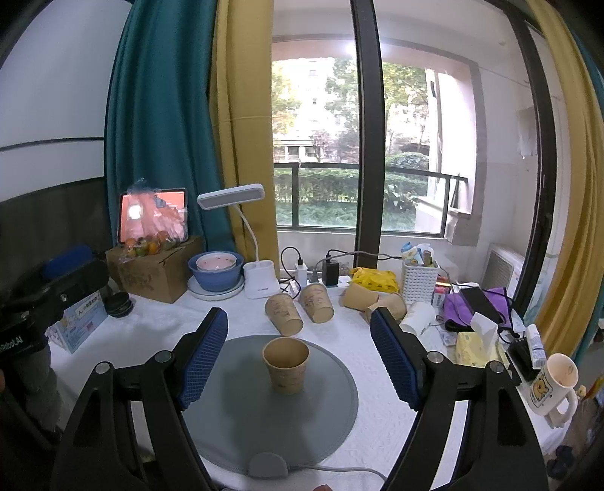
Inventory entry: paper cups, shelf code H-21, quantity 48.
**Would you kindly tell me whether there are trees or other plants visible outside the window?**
Yes, there are.

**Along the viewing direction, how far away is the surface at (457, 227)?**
roughly 189.0cm

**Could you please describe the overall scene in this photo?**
Two black gripper fingers with blue ridged pads reach over a table covered in white, where paper cups, a lamp and various household items are set out. Behind the table are teal and yellow curtains and a large window. Greenery and a railing can be seen outside.

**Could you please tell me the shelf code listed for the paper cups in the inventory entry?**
H-21

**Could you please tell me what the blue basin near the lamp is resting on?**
The blue basin is resting on a pale, plate-like stack.

